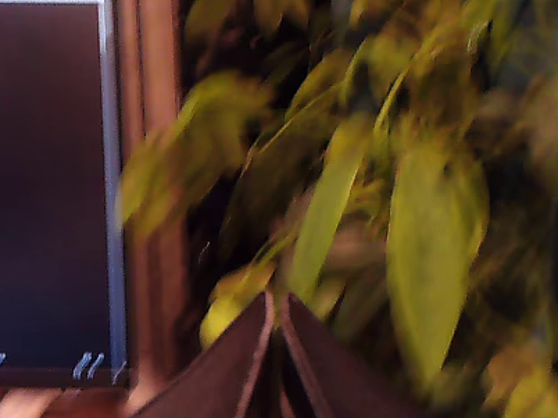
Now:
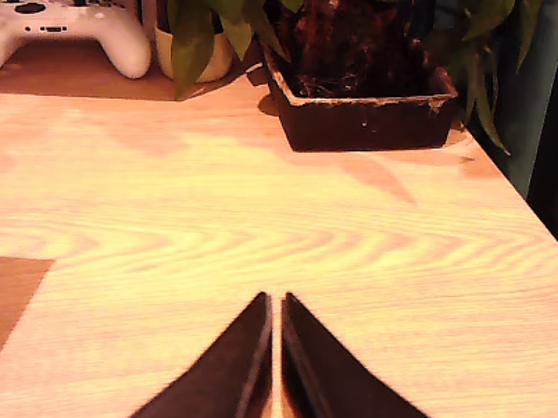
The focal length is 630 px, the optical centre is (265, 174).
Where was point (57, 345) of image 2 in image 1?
out of view
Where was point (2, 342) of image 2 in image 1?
out of view
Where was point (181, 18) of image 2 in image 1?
hidden
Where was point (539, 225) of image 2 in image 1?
out of view
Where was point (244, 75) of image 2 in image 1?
out of view
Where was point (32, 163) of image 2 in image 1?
out of view
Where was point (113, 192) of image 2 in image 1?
out of view
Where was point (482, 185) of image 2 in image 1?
out of view
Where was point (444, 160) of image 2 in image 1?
out of view
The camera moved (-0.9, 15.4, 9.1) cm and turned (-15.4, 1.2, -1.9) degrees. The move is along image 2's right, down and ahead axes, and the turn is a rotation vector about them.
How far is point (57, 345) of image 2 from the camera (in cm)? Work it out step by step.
Same point in image 1: out of view, so can't triangulate
Estimated depth ≈ 29.3 cm
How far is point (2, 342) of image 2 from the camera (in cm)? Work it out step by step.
Same point in image 1: out of view, so can't triangulate
Estimated depth ≈ 29.3 cm
